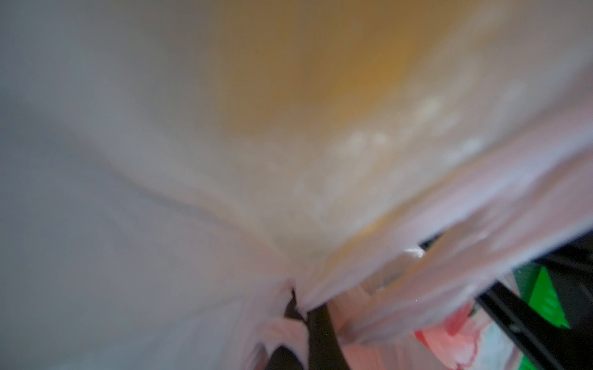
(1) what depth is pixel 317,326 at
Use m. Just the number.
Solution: 0.067
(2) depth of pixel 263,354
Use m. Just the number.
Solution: 0.082
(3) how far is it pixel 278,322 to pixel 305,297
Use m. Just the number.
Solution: 0.015
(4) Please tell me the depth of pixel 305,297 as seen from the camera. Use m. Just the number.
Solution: 0.081
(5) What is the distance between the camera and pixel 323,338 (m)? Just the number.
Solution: 0.063
